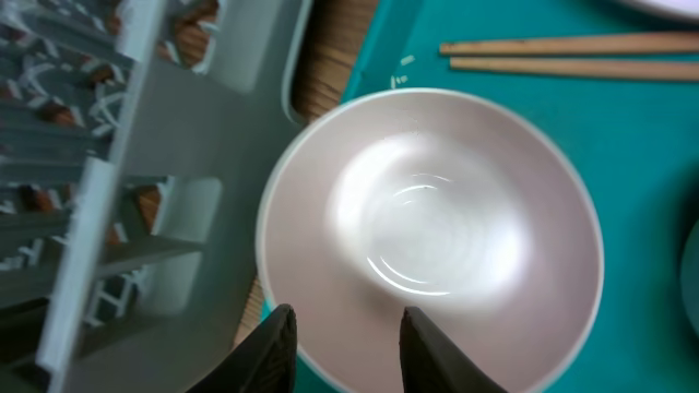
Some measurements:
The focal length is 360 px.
Less than 100 millimeters between the lens and the point at x=194, y=361?
no
Of the point at x=474, y=311 and the point at x=60, y=126, which sits deeper in the scene?
Farther: the point at x=60, y=126
farther from camera: the point at x=416, y=149 than the point at x=270, y=319?
yes
